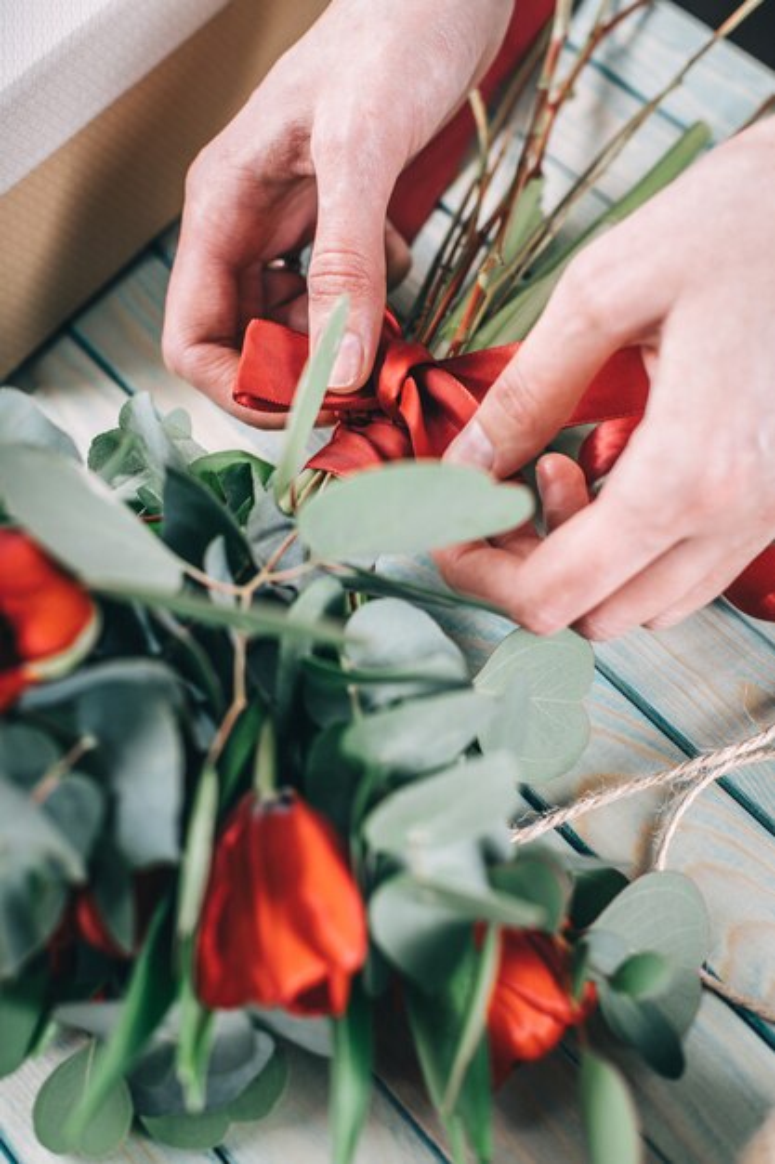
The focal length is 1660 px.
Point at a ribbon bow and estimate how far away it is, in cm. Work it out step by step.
Location: (413, 395)
Edges: (235, 391), (643, 398)
Span in pixels = sqrt((643 - 235)^2 + (398 - 391)^2) = 408 px
Physical span: about 12.0 cm
Depth = focal length * physical span / span in pixels = 1660 * 12.0 / 408 = 48.8 cm
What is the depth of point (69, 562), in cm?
33.9
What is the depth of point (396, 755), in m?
0.37
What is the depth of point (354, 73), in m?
0.51
